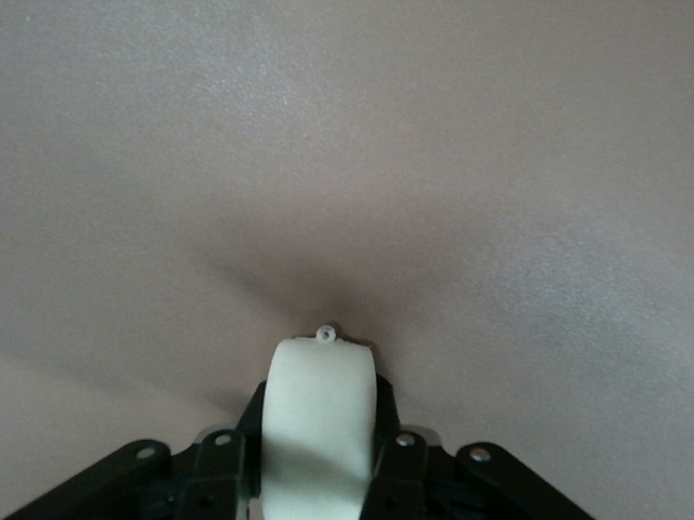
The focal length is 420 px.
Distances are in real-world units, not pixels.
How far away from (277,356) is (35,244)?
0.298 ft

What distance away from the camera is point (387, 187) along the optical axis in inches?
5.40

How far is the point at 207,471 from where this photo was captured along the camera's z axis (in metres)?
0.096

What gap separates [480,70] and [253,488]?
145 millimetres

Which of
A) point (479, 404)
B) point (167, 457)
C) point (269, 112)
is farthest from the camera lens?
point (479, 404)

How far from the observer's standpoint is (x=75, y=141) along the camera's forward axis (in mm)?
133

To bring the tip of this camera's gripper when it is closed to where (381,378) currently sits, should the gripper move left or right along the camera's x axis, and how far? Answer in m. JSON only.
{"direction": "right", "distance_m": 0.021}

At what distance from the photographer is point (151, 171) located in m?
0.135

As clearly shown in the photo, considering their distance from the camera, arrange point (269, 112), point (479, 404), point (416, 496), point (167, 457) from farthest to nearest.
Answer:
1. point (479, 404)
2. point (269, 112)
3. point (167, 457)
4. point (416, 496)

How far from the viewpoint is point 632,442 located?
15.9 centimetres

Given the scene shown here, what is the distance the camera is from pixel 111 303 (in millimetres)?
145

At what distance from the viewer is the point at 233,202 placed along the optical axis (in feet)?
0.451

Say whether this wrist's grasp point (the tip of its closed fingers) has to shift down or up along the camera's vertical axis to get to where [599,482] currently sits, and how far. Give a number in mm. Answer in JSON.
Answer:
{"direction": "down", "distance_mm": 23}

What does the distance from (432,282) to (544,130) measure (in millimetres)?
61

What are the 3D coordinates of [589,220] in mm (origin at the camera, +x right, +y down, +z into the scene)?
(80, -15, 140)

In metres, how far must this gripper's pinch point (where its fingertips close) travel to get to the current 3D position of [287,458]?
0.048

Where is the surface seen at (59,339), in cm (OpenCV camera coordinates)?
(-10.3, 2.7, 14.7)

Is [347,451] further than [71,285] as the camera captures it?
No

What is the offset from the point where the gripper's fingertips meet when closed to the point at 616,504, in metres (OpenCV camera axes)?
(0.115, 0.032, 0.000)

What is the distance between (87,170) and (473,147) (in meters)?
0.125

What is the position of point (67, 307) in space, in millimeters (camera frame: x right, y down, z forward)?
(-98, 15, 145)

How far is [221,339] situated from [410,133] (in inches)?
3.73

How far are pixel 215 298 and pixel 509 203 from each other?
104mm

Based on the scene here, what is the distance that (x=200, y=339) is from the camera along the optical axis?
5.82 inches

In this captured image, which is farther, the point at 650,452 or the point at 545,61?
the point at 650,452

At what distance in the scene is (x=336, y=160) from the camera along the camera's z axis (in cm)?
13.5
